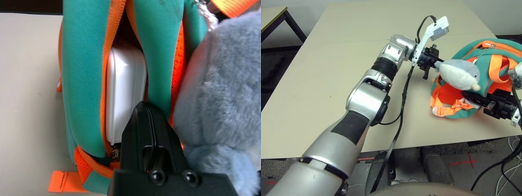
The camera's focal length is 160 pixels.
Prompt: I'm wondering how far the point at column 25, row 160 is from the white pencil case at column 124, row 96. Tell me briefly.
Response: Estimated: 8.6in.

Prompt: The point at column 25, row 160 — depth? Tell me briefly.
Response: The point at column 25, row 160 sits about 9.5in away.

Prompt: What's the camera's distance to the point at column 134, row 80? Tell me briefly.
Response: Somewhere near 4.7in.

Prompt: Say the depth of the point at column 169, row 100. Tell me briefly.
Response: 4.5in from the camera.

